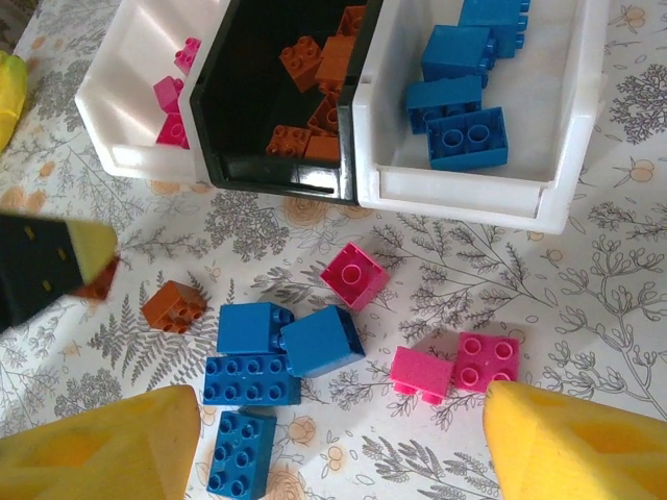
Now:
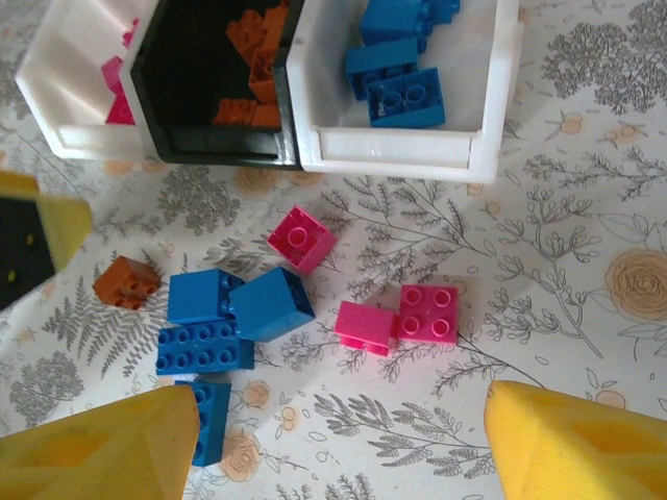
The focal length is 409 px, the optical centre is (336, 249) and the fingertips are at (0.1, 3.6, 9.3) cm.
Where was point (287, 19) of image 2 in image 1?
[353, 56]
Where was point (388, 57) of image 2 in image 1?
[452, 95]
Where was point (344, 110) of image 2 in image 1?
[400, 144]
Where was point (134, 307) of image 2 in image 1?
[181, 331]
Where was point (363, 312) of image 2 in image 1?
[420, 360]
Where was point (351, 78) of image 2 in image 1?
[411, 113]
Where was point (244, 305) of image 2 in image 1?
[296, 342]
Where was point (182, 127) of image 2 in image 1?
[237, 154]
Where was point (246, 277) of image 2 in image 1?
[294, 309]
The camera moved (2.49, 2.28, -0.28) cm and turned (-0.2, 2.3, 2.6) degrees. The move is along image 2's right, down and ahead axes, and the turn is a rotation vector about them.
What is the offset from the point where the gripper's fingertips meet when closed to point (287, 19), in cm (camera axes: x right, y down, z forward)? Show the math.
Same point in image 1: (353, 56)
Lens distortion: small
Without the rotation = (353, 56) rotated by (0.2, -2.3, -2.6) degrees = (328, 54)
Parallax in x = 328 - 287 = 41 px
Pixels from centre = 328 - 336 = -8 px
Depth = (focal length * move right - pixels from centre * move ahead) / parallax = (409 * 2.49 - (-8) * (-0.28)) / 41 = (1018.41 - 2.24) / 41 = 1016.17 / 41 = 24.8 cm
Right of the camera ~ -3.1 cm
Down from the camera ~ -14.1 cm
Offset = (right, down, depth) - fingertips = (-3.1, -14.1, 24.8) - (0.1, 3.6, 9.3) = (-3.2, -17.7, 15.5) cm
Between the fingers? no
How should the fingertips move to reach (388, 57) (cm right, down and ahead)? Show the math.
Same point in image 1: (452, 95)
Lens distortion: small
Without the rotation = (452, 95) rotated by (0.2, -2.3, -2.6) degrees = (428, 90)
Parallax in x = 428 - 388 = 40 px
Pixels from centre = 428 - 336 = 92 px
Depth = (focal length * move right - pixels from centre * move ahead) / parallax = (409 * 2.49 - 92 * (-0.28)) / 40 = (1018.41 - (-25.76)) / 40 = 1044.17 / 40 = 26.1 cm
Right of the camera = (x - centre x) * depth / focal length = (388 - 336) * 26.1 / 409 = 3.3 cm
Down from the camera = (y - centre y) * depth / focal length = (57 - 249) * 26.1 / 409 = -12.3 cm
Offset = (right, down, depth) - fingertips = (3.3, -12.3, 26.1) - (0.1, 3.6, 9.3) = (3.2, -15.9, 16.8) cm
Between the fingers? no
